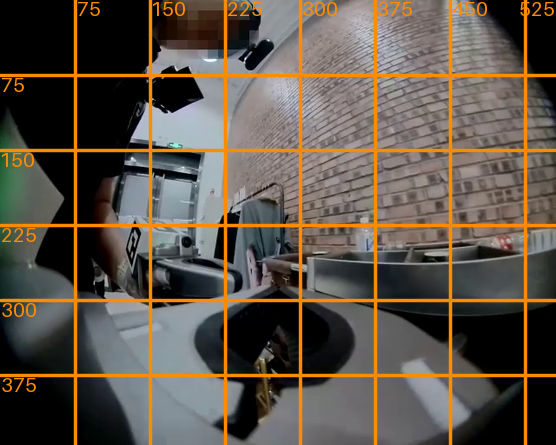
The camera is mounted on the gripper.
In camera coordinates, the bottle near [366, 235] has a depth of 428 mm.
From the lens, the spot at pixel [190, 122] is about 2651 mm away.
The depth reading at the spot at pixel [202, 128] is 2845 mm.
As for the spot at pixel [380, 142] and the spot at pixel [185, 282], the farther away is the spot at pixel [380, 142].
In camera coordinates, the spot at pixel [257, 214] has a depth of 800 mm.
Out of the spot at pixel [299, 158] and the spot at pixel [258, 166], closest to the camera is the spot at pixel [299, 158].
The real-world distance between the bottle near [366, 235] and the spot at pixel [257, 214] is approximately 591 mm.
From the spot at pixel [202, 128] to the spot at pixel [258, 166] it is 2890 mm.
